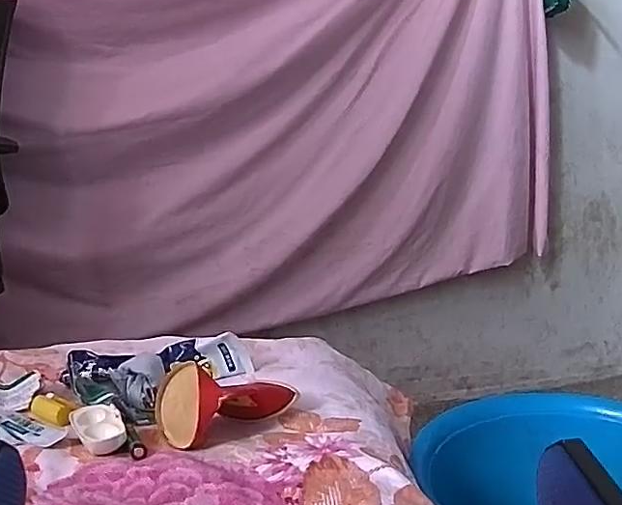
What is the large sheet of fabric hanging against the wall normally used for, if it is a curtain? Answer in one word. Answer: Covering
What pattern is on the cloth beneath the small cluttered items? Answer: It has a pattern of large flowers.
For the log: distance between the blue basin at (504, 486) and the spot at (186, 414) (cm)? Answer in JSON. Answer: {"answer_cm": 32.1}
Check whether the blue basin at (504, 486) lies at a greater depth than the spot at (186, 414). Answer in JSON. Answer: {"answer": true}
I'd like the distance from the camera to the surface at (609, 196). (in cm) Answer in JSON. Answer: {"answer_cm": 152.2}
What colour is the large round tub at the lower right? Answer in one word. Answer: Blue
